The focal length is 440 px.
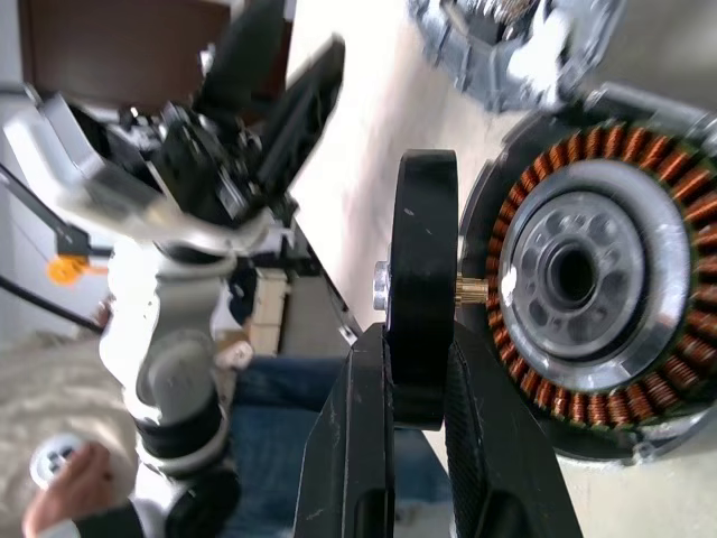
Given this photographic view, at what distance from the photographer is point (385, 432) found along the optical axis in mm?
68

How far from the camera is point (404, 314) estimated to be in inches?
3.24

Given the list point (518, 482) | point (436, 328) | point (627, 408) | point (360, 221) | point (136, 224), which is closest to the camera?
point (518, 482)

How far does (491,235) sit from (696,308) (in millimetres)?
77

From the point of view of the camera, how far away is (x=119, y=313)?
0.247 meters

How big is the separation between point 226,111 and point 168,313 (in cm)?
11.3

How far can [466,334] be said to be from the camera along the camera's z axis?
0.089 metres

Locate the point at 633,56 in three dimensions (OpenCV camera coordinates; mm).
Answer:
(89, -67, 140)

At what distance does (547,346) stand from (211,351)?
210mm

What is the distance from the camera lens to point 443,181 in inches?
3.62

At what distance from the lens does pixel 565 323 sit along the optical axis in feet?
0.442

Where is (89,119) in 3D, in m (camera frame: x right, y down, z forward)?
(-0.101, -0.056, 0.166)

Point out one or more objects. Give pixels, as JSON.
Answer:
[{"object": "motor housing", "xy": [583, 280]}]

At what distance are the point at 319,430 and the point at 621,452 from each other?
9.8 centimetres

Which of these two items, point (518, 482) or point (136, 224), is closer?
point (518, 482)

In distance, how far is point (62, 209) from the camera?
0.152m

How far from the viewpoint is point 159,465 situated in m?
0.291

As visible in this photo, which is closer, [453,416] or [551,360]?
[453,416]
